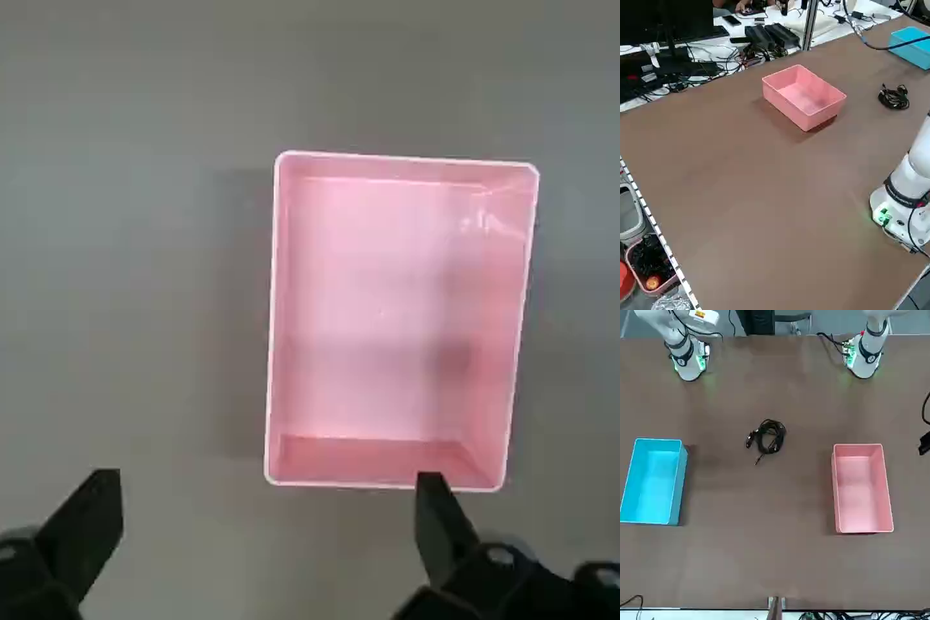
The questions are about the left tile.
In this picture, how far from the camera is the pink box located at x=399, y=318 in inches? Looks like 22.6 inches.
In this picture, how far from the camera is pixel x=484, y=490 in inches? Looks like 20.1 inches.
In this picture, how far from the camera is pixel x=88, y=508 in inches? Looks like 4.6 inches.
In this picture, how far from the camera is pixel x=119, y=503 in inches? Looks like 5.5 inches.
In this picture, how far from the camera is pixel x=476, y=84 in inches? Looks like 21.2 inches.
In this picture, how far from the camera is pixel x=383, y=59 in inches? Looks like 20.9 inches.
